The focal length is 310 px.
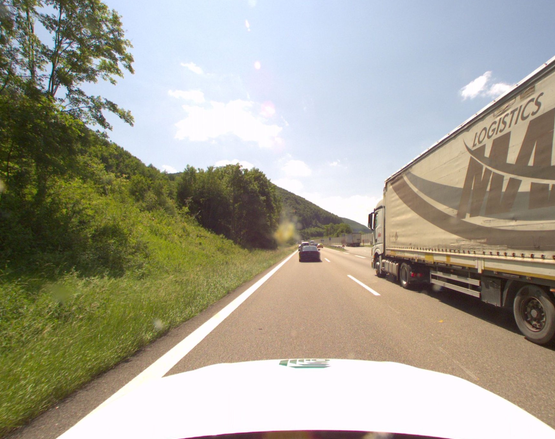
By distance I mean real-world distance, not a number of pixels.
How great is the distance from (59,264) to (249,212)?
3806 cm

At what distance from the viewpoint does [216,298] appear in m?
8.66

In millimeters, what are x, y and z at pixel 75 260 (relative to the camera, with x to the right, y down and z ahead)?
(-6376, 1319, 10333)

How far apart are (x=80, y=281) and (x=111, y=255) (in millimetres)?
3442

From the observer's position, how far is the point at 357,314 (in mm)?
6478

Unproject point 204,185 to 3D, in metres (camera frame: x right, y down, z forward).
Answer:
(-11.23, -5.08, 49.80)

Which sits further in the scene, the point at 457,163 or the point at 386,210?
the point at 386,210

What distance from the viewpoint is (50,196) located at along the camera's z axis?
1059 cm

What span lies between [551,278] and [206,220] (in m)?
50.5

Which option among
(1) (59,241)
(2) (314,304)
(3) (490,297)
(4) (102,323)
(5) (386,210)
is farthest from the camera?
(5) (386,210)

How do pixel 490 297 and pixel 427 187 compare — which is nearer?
pixel 490 297

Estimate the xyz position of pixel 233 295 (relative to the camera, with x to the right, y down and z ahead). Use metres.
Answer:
(-1.33, 2.30, 9.45)

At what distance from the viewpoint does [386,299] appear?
8139mm

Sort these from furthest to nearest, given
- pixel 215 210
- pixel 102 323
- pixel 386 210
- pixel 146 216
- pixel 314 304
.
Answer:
pixel 215 210 > pixel 146 216 > pixel 386 210 > pixel 314 304 > pixel 102 323

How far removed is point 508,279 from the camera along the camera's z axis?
5.05 metres

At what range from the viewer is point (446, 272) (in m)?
7.67

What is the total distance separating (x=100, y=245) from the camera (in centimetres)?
1162

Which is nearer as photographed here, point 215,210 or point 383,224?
point 383,224

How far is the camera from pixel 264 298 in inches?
352

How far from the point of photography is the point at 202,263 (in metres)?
18.2

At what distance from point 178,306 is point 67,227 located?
6.53 m

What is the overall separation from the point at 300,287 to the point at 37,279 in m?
7.18

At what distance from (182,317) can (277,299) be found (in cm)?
294
